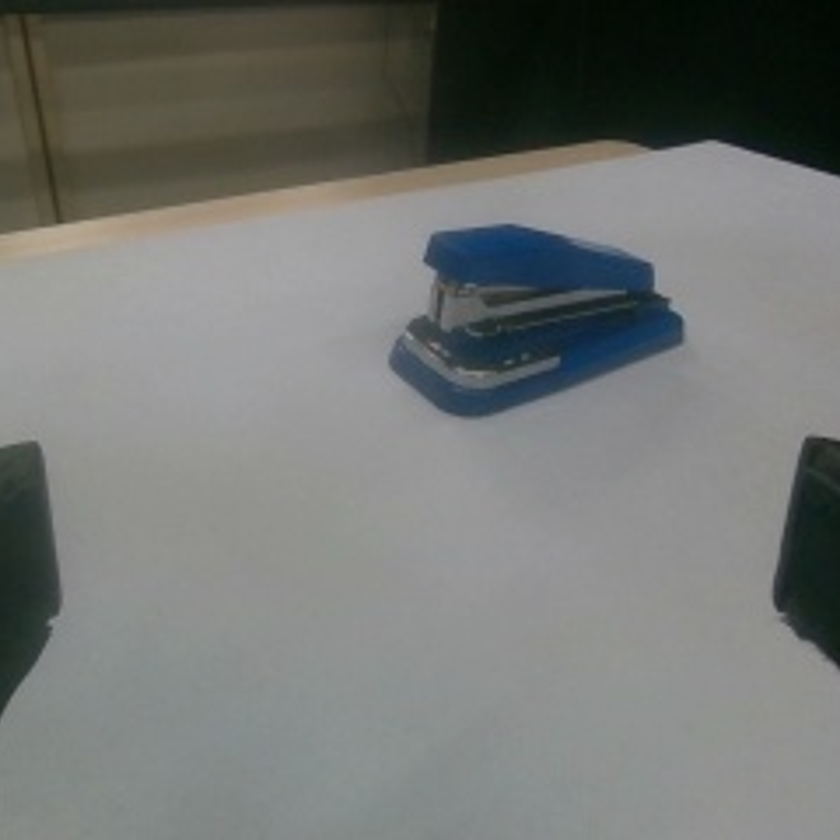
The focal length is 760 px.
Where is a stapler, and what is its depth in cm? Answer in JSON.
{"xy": [547, 309], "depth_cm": 31.2}
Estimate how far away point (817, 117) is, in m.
0.834
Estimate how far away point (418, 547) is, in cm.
23.3
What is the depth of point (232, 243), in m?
0.424
